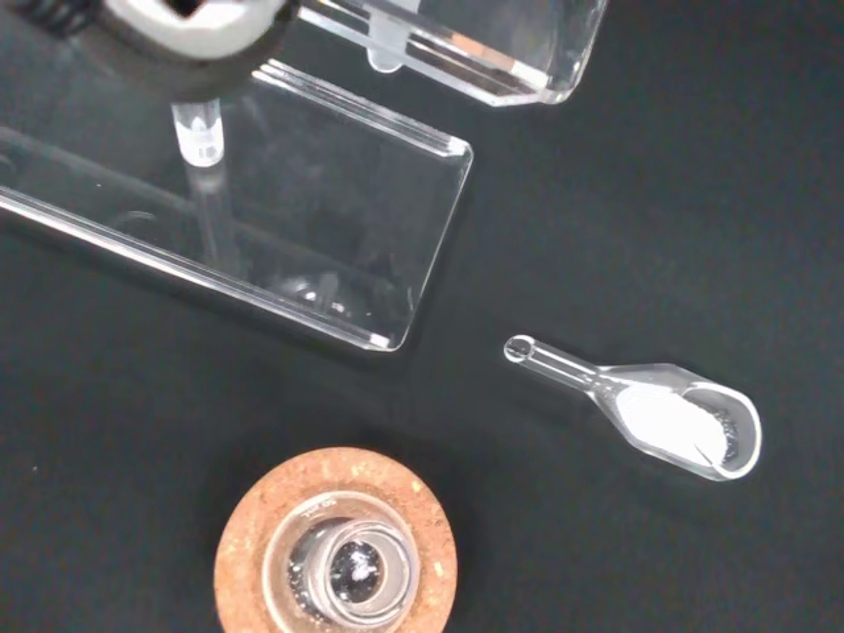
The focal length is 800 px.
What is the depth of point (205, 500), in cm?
28.3
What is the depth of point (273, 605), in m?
0.250
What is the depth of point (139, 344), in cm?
29.3
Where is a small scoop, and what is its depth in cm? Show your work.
Location: (678, 416)
Edges: (507, 344), (758, 450)
Apparent size = √((758 - 507)² + (450 - 344)²) = 272 px
Real size ≈ 10.6 cm
Depth = focal length · real size / apparent size = 800 · 10.6 / 272 = 31.2 cm
